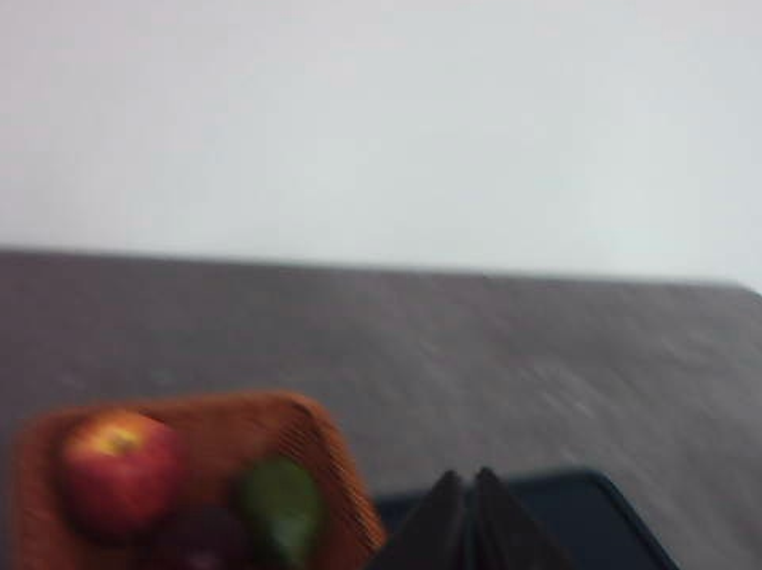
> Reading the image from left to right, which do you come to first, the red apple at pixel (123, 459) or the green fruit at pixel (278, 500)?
The red apple.
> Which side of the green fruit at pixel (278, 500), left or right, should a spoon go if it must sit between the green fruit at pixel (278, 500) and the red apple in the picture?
Left.
